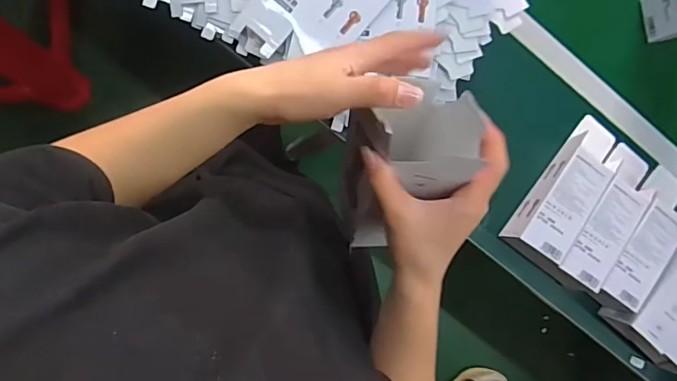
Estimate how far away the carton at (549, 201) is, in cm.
74.3
